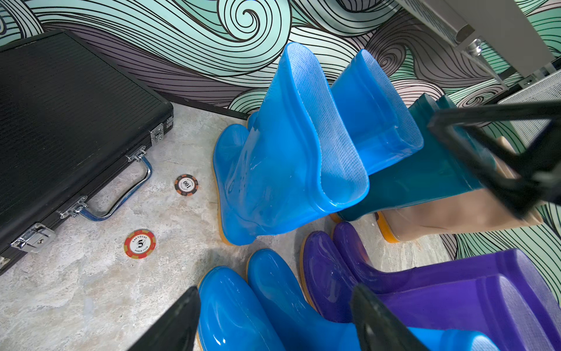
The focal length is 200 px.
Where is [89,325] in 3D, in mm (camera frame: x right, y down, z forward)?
(-231, 169, 242)

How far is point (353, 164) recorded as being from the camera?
6.54 inches

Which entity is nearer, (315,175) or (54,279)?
(315,175)

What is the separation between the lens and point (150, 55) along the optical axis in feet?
1.267

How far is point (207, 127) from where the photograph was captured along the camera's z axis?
1.437ft

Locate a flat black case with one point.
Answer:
[70, 121]

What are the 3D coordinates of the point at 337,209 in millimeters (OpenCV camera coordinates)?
(45, 21, 147)

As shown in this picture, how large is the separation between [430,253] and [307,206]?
2.153 ft

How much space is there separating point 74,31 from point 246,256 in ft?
1.545

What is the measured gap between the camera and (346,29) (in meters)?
0.395

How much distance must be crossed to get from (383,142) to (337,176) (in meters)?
0.119

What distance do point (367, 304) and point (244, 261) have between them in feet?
0.999

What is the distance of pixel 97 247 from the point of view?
0.276 m

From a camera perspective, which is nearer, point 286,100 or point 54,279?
point 286,100

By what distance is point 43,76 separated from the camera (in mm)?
283

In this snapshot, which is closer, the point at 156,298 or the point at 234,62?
the point at 156,298

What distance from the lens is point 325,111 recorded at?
0.180 meters

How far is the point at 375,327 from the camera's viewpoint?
7.3 centimetres
